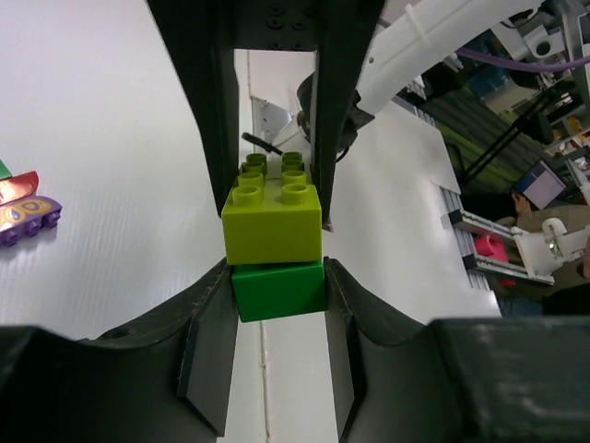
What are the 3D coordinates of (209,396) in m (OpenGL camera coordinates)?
(-0.023, -0.044, -0.091)

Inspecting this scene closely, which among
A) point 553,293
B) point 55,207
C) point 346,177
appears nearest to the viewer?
point 55,207

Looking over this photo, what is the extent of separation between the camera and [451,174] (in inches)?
36.17

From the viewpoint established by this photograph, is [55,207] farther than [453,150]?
No

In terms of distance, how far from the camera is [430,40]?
34.8 cm

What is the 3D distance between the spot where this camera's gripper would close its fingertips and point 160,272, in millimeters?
250

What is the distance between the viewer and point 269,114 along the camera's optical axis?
562mm

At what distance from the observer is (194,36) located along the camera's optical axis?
0.353 ft

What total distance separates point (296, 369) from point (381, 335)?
0.365m

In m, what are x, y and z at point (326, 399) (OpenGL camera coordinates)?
(0.033, -0.204, -0.415)

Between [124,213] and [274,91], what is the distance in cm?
34.1

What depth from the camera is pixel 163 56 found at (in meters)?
0.482

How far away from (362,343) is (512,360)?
0.123ft

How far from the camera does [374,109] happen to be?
0.407 m

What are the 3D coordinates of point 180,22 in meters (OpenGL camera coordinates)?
(-0.035, 0.058, -0.105)

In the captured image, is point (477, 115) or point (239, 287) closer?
point (239, 287)

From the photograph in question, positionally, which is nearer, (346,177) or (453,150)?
(346,177)

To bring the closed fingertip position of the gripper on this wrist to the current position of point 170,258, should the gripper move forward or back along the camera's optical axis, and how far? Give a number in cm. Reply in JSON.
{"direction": "forward", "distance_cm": 22.3}

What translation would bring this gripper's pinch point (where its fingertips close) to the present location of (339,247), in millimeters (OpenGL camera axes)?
(68, -20, -388)

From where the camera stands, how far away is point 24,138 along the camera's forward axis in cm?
33.2

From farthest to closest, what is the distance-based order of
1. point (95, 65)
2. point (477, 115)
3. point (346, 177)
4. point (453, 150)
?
point (477, 115) > point (453, 150) > point (346, 177) > point (95, 65)

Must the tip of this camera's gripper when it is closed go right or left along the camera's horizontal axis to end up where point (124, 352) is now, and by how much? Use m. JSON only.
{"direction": "left", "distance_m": 0.017}

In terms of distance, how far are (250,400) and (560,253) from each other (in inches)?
35.55

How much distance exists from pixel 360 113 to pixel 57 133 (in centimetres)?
31.4

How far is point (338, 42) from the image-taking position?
0.362ft

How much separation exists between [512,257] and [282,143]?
74.1cm

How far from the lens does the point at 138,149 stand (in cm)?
40.1
